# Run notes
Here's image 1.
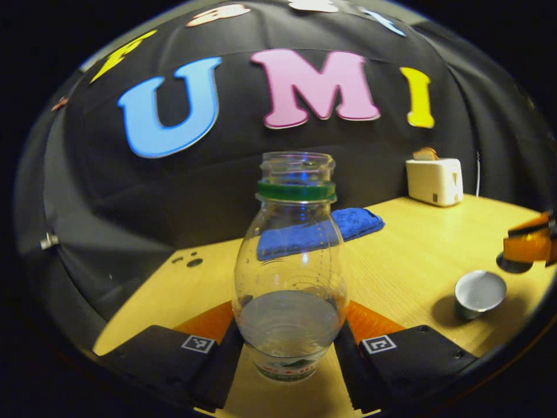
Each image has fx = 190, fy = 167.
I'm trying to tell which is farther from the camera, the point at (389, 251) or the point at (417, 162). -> point at (417, 162)
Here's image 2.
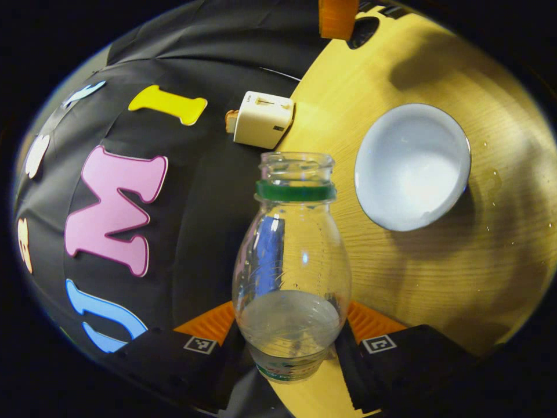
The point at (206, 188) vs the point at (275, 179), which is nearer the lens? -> point at (275, 179)
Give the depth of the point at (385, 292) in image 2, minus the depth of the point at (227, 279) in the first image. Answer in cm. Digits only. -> -22.9
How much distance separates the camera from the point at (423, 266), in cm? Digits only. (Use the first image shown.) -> 23.3
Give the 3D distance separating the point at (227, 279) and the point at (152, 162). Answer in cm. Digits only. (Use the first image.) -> 40.7
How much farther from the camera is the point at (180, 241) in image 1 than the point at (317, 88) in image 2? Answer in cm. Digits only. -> 19.9
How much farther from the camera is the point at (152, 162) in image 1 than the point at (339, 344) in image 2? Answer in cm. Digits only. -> 35.5
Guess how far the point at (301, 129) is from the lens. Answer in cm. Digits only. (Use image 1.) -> 44.8
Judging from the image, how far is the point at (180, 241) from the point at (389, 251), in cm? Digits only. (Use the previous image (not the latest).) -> 57.8
